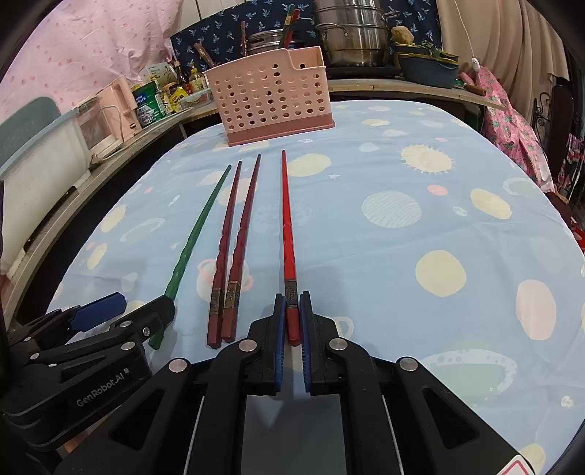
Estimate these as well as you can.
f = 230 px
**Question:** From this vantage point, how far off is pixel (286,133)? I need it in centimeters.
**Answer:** approx. 33.1 cm

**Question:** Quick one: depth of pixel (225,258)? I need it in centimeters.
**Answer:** approx. 16.4 cm

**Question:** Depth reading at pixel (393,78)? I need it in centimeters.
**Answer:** approx. 60.8 cm

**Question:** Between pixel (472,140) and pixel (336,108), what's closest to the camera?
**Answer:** pixel (472,140)

